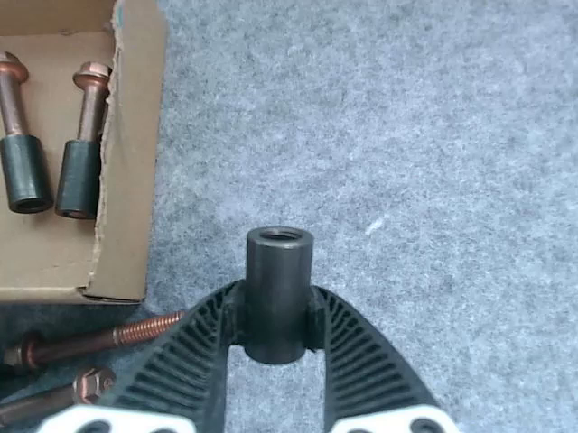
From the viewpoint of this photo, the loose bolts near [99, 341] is 6.9 in away.
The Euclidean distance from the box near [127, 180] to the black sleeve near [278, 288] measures 3.8 in.
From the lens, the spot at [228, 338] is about 4.2 in away.
